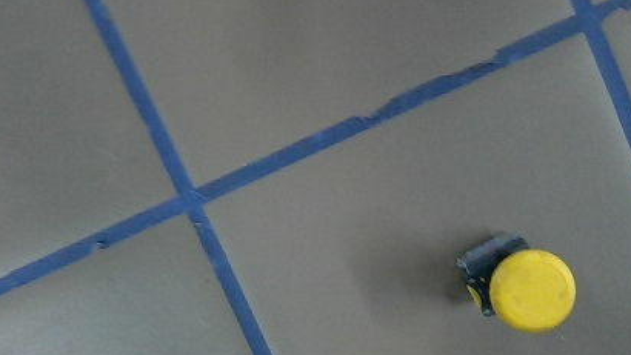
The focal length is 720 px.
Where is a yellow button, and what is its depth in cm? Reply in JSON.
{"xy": [533, 286], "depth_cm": 33.0}
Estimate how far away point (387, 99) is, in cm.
39.3
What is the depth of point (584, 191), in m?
0.396
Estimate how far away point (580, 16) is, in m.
0.384
